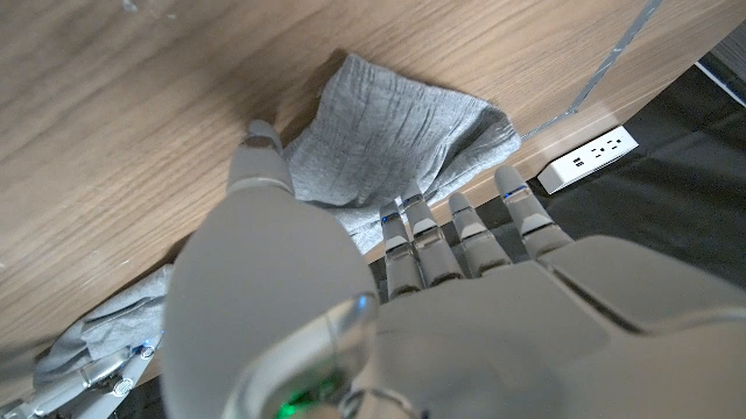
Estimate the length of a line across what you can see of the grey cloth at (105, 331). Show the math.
True span ≈ 4.3 cm
Endpoints: (93, 310), (117, 349)
Span in pixels = √((117 - 93)² + (349 - 310)²) = 46 px
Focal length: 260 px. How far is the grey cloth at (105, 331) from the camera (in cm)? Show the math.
Distance from the camera = focal length · true span / span in pixels = 260 · 4.3 / 46 = 24.3 cm
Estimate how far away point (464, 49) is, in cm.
15.2
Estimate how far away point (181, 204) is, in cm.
16.2
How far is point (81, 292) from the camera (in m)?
0.198
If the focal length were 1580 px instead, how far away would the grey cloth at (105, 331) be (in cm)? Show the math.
Distance from the camera = focal length · true span / span in pixels = 1580 · 4.3 / 46 = 147.7 cm
